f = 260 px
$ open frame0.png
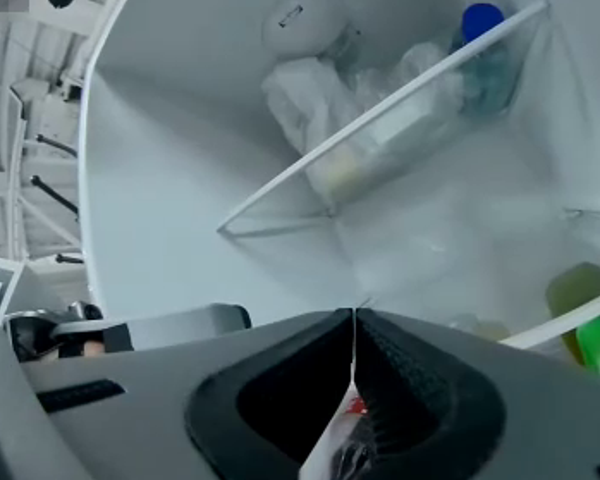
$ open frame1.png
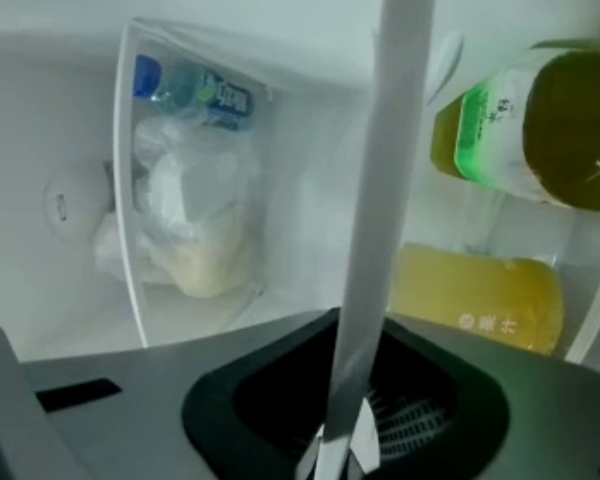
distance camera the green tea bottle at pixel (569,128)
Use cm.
7.0
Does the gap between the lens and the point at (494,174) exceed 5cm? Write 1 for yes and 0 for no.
1
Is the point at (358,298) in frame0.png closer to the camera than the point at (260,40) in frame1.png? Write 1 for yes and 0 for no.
0
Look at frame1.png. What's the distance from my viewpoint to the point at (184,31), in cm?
17.0
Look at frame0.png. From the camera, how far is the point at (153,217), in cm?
28.3
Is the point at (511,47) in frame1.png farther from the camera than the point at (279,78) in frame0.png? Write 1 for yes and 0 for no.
0
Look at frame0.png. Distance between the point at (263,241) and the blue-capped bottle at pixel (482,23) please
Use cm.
37.4
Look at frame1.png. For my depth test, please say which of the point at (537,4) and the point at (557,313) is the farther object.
point at (557,313)
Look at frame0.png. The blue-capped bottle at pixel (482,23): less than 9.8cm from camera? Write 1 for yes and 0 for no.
0
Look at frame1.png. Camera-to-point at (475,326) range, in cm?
16.6
